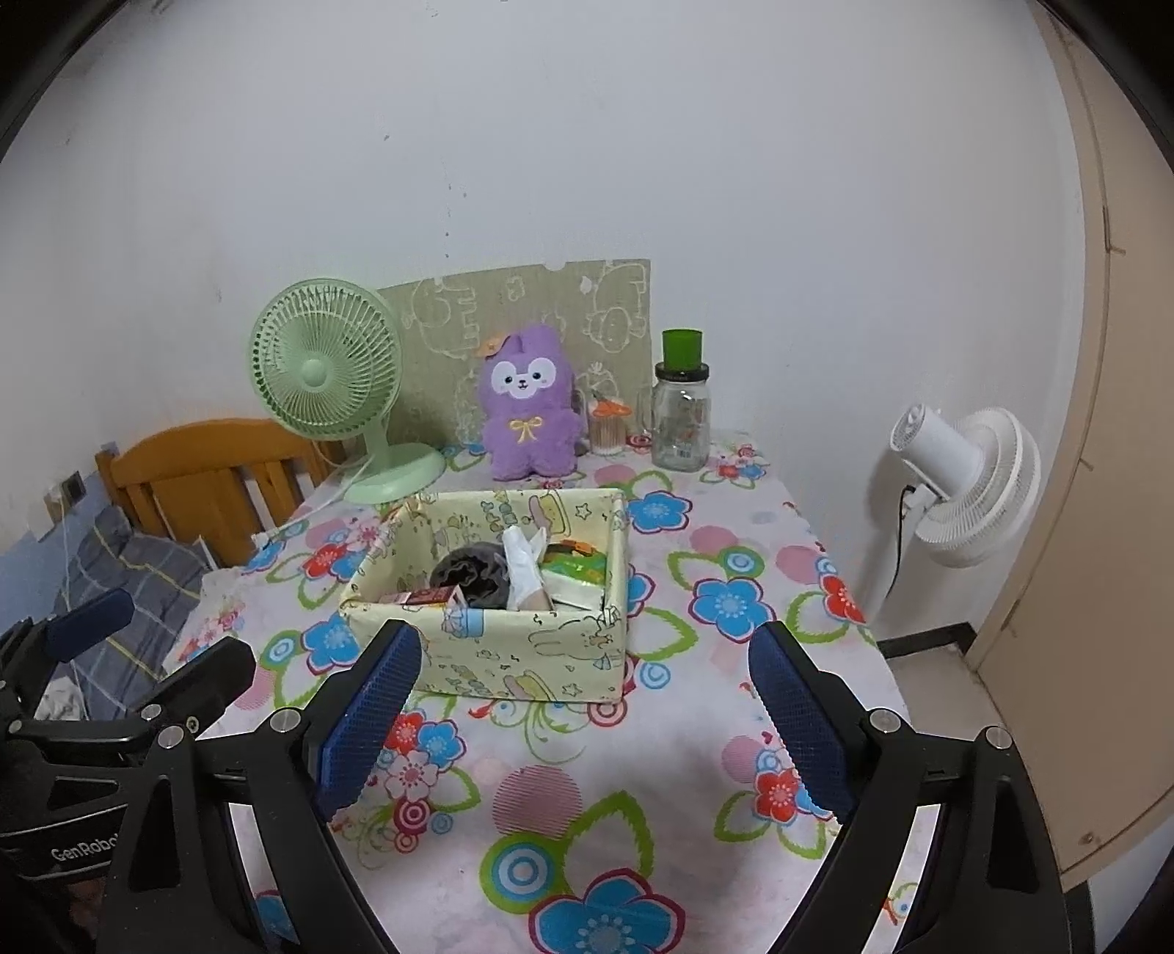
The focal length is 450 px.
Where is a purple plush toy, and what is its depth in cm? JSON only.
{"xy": [532, 425], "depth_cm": 59.3}
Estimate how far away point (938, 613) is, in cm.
97.9
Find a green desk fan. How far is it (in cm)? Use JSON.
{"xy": [323, 346], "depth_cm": 44.4}
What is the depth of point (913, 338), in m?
0.610
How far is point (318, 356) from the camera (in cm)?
44.4
